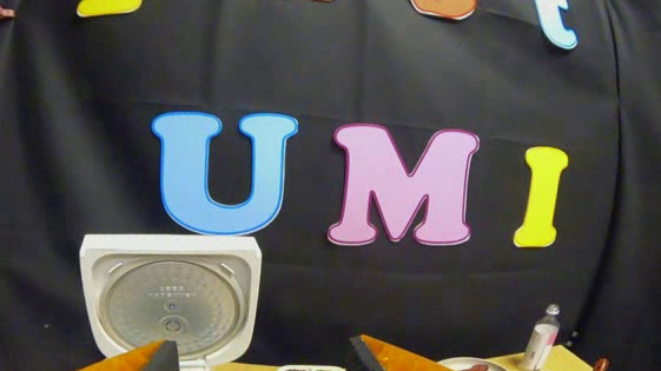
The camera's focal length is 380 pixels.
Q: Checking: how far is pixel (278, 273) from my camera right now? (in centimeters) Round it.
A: About 82 cm.
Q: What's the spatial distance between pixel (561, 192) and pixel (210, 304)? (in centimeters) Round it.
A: About 91 cm.
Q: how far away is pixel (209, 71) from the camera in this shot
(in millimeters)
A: About 777 mm.
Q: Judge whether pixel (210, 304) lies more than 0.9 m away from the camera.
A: No.
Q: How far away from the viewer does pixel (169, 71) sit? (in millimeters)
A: About 757 mm.
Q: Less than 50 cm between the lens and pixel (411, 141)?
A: No.
